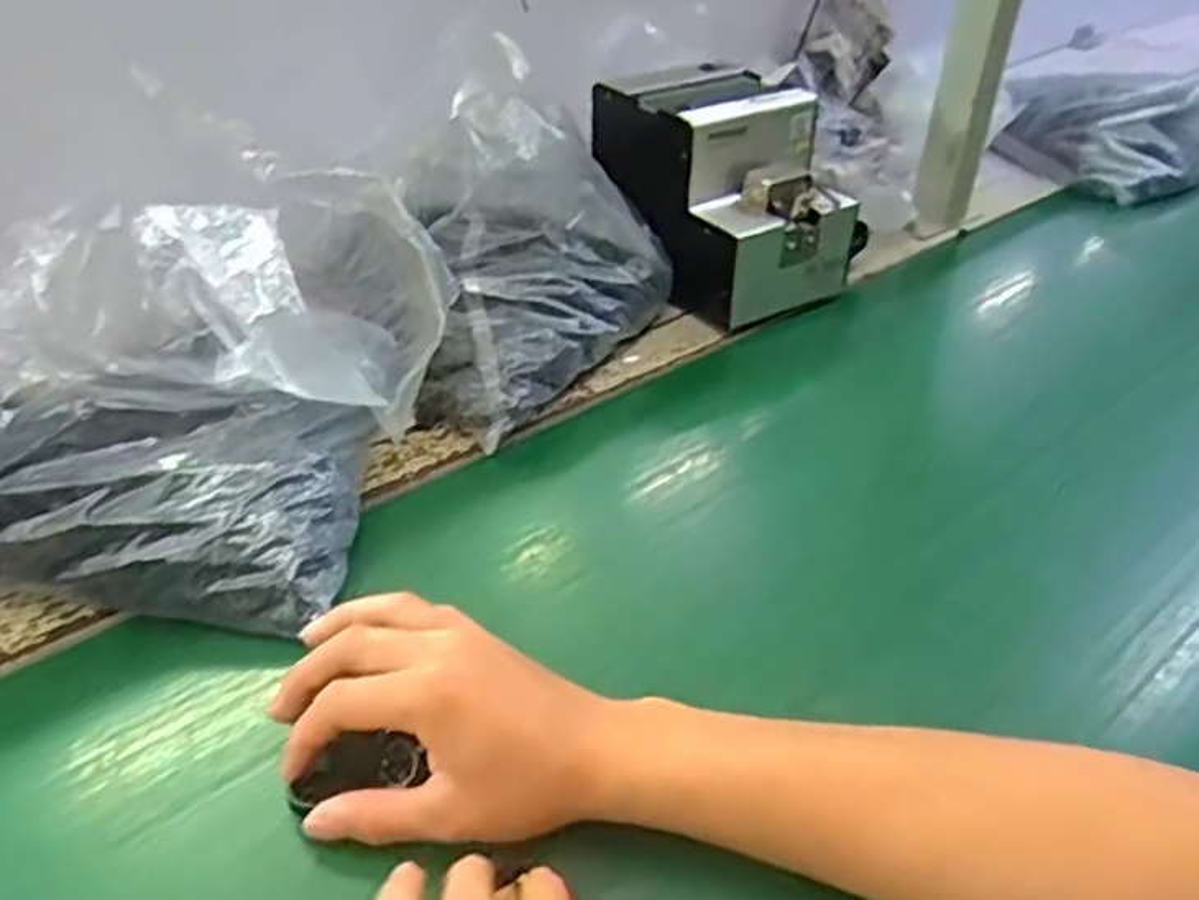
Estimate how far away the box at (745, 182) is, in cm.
73.8
